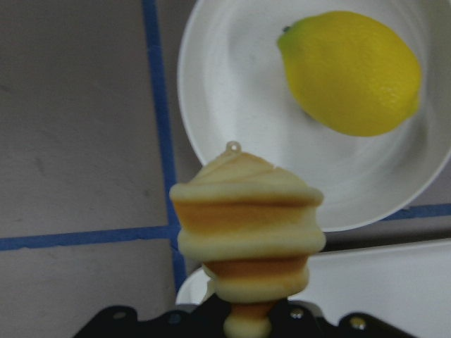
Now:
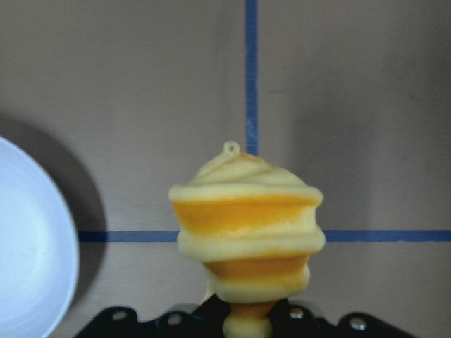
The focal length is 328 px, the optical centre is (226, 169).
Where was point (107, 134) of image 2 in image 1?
out of view
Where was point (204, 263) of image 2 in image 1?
moved
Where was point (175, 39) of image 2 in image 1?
out of view
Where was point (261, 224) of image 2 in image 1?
moved
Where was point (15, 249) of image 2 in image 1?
out of view
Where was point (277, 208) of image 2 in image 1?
moved
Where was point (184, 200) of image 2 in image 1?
moved
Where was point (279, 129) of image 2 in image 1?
out of view
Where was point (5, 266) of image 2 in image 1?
out of view
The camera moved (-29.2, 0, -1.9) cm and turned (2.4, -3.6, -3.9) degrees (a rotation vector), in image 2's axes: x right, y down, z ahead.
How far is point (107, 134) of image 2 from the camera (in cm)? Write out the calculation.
Same point in image 1: out of view, so can't triangulate
Depth ≈ 27.0 cm
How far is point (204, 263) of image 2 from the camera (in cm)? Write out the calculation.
Same point in image 1: it moved, so can't triangulate
Depth ≈ 12.3 cm
